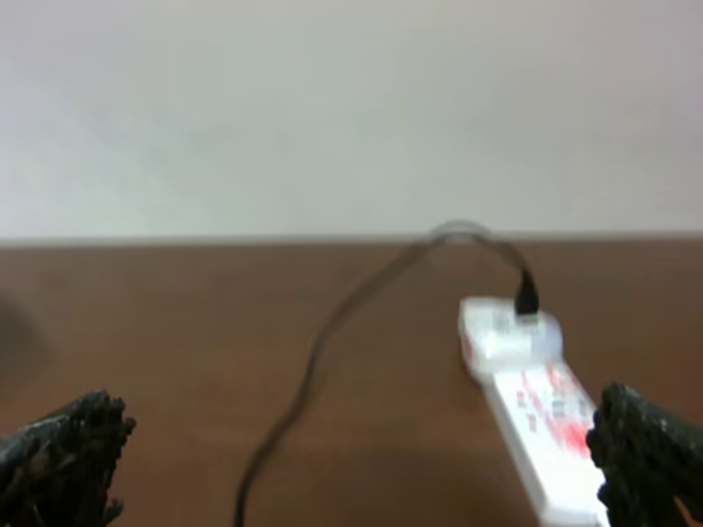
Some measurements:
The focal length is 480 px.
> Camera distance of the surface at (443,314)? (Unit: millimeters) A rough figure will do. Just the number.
462
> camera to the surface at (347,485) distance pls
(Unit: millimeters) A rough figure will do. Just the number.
296
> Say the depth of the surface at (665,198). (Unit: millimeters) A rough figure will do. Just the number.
619
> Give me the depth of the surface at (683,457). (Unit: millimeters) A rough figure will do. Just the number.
70
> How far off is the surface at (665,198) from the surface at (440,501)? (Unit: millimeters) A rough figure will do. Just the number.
540
